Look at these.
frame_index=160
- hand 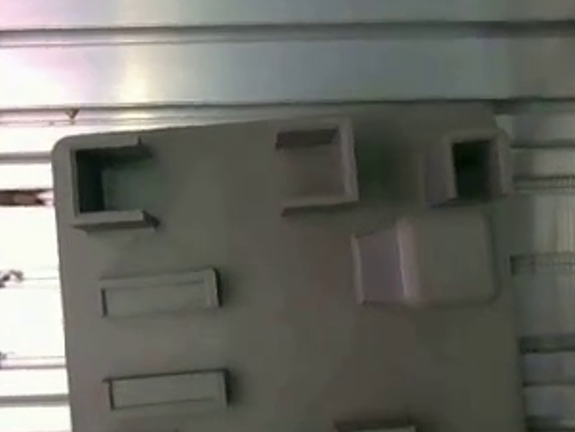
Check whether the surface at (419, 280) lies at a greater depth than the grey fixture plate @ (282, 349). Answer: Nope.
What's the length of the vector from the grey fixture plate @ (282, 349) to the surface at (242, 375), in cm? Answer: 2.3 cm.
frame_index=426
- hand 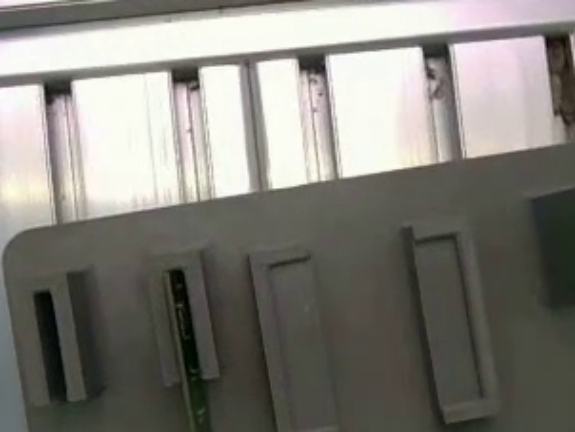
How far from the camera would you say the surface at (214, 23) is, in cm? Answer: 24.0 cm.
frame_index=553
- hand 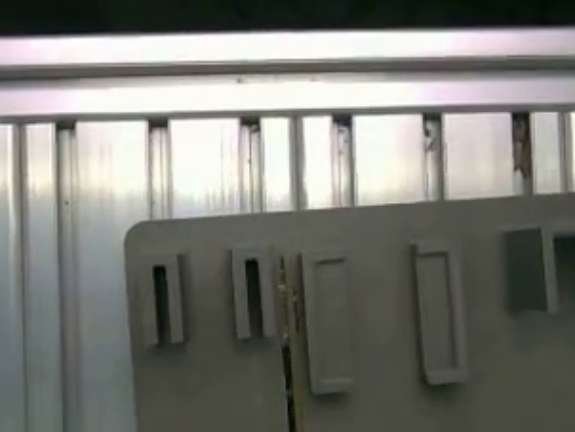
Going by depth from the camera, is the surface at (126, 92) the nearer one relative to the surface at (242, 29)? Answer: Yep.
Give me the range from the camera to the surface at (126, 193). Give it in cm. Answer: 32.4 cm.
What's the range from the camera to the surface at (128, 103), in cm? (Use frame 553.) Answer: 32.7 cm.
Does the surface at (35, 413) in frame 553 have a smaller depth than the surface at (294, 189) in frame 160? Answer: Yep.
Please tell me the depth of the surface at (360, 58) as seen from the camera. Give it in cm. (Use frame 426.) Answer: 24.1 cm.
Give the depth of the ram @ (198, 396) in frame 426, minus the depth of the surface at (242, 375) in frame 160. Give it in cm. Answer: -14.8 cm.
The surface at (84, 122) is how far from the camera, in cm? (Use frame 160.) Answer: 37.2 cm.
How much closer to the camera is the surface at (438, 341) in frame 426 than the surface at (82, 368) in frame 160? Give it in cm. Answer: 13.3 cm.
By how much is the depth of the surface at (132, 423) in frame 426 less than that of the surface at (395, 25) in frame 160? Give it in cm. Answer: 16.5 cm.
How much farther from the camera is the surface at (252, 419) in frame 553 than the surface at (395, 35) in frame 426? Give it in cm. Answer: 7.1 cm.
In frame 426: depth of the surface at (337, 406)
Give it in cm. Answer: 22.4 cm.
